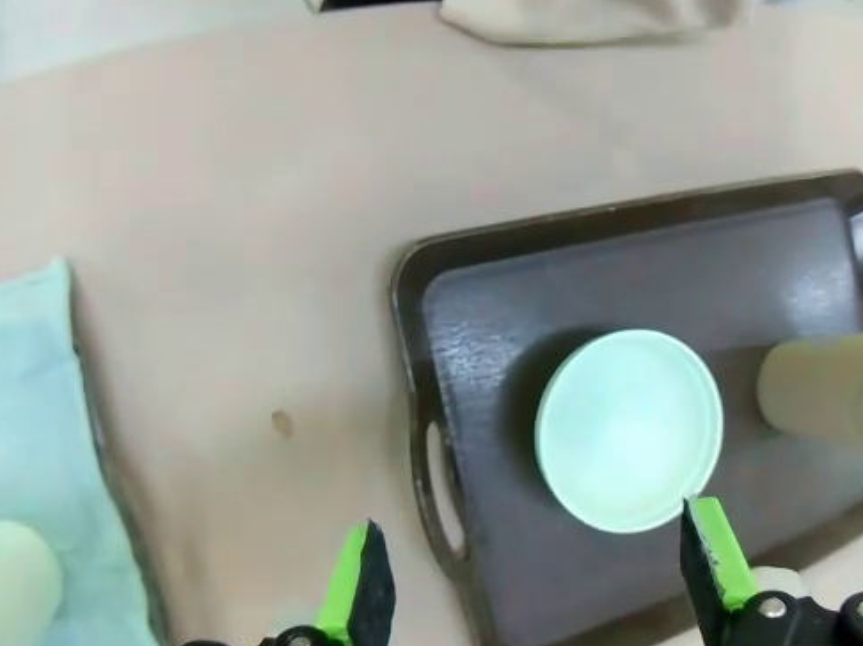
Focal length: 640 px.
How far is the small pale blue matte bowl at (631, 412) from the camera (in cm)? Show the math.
Real span ≈ 12.1 cm
Edges: (559, 500), (701, 358)
Span in the image = √((701 − 559)² + (500 − 358)²) = 201 px
Depth = focal length × real span / span in the image = 640 × 12.1 / 201 = 38.5 cm
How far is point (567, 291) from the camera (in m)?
0.411
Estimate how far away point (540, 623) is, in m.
0.398
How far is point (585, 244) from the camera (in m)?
0.420
